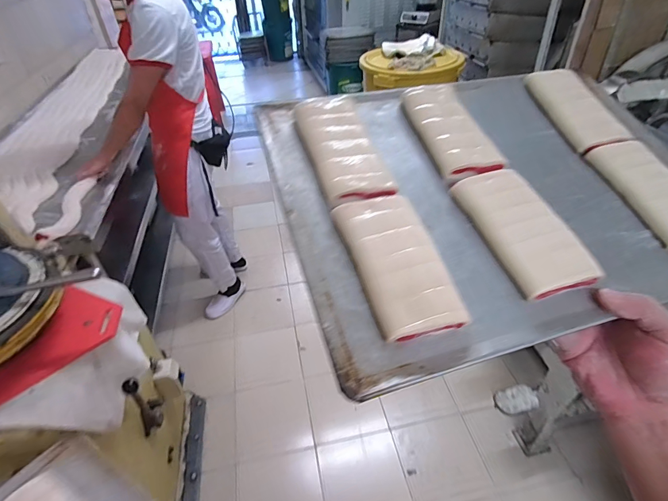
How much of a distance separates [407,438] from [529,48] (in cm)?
161.2

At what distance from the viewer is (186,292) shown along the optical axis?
2.232 m

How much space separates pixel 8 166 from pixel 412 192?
176.0 cm

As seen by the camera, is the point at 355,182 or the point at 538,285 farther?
the point at 355,182

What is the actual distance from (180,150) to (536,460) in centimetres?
179.2

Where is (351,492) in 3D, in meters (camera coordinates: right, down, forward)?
(0.063, 0.854, 1.343)

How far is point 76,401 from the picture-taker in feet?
2.748

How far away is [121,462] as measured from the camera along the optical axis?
97.1 centimetres

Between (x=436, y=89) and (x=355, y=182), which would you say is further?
(x=436, y=89)

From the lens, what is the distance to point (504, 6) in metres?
1.524

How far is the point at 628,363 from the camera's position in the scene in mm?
316

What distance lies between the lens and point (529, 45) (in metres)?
1.518

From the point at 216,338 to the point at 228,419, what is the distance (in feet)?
1.429

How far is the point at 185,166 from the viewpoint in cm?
151.0

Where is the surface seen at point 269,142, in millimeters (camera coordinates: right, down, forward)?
(-66, -111, 392)

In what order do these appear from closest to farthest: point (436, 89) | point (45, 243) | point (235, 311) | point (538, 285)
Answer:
point (538, 285)
point (436, 89)
point (45, 243)
point (235, 311)

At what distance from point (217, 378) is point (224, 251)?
0.619m

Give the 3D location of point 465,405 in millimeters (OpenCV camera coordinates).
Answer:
(541, 639, 1561)

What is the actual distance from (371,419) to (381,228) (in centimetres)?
138.5

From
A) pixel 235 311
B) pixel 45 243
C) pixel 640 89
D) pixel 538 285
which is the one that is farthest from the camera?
pixel 235 311

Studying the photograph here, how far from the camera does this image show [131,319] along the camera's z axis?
1.129 metres

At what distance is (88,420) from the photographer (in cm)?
85.2

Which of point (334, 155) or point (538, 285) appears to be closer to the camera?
point (538, 285)
